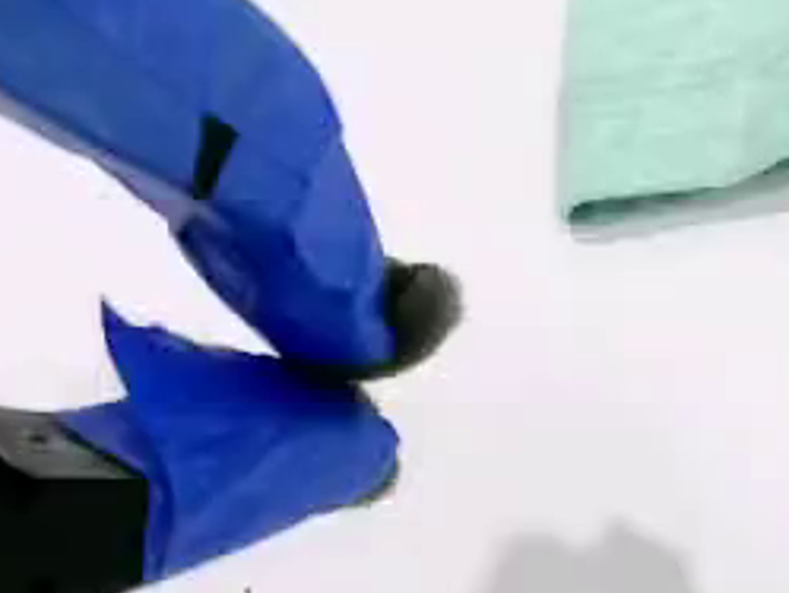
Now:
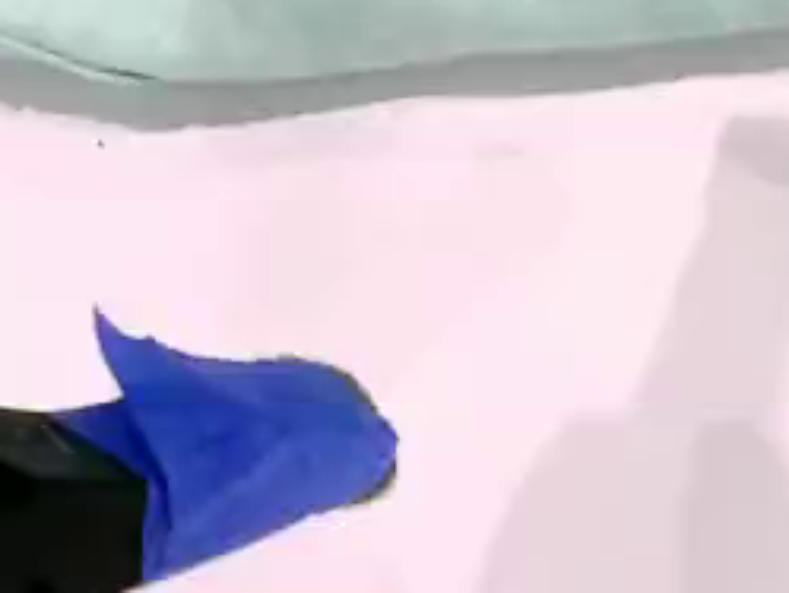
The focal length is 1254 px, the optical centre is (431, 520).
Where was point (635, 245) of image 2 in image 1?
out of view
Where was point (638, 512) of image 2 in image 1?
out of view
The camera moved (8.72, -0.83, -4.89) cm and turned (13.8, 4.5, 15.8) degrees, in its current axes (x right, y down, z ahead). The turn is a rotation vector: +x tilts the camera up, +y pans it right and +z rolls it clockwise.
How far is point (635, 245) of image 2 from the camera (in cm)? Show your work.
Match in image 1: out of view, so can't triangulate
Depth ≈ 16.0 cm
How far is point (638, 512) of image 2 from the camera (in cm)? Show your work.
Match in image 1: out of view, so can't triangulate
Depth ≈ 16.0 cm
